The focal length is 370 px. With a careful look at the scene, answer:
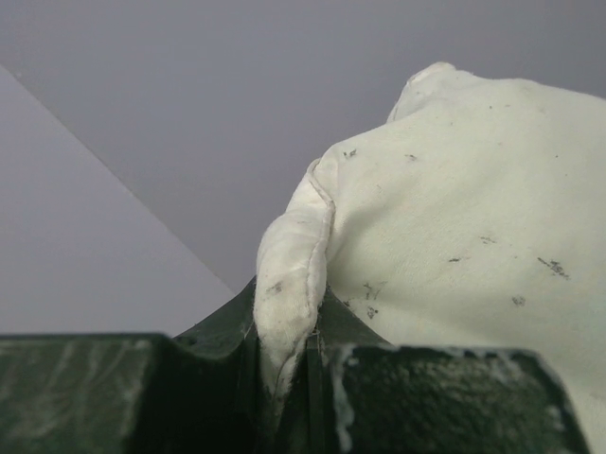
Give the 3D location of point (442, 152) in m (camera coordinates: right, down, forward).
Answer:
(0.062, -0.036, 0.169)

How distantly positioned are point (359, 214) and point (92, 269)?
359 millimetres

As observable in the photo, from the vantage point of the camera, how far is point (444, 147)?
0.556 ft

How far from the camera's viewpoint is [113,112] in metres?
0.379

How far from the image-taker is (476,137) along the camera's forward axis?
172 millimetres

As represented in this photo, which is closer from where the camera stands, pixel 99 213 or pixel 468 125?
pixel 468 125

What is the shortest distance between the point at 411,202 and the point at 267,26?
0.975 ft

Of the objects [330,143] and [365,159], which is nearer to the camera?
[365,159]

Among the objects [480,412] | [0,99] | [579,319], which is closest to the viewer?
[480,412]

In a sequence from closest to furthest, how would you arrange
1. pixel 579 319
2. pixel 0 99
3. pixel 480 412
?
pixel 480 412
pixel 579 319
pixel 0 99

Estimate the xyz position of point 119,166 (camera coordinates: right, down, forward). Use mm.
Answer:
(-209, -71, 411)

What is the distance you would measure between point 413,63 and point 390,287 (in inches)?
13.71

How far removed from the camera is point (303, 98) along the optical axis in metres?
0.413

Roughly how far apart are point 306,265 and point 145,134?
355mm

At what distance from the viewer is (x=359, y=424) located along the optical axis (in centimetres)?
3.5

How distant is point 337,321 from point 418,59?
0.404 meters

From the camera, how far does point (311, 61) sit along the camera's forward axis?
0.395 metres

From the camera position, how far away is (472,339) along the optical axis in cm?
15.7

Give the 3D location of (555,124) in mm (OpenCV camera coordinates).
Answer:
(120, -52, 178)

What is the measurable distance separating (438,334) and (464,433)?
0.129 meters

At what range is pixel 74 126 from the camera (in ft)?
1.243

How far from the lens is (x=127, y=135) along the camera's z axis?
39.5cm

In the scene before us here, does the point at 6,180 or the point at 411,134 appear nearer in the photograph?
the point at 411,134
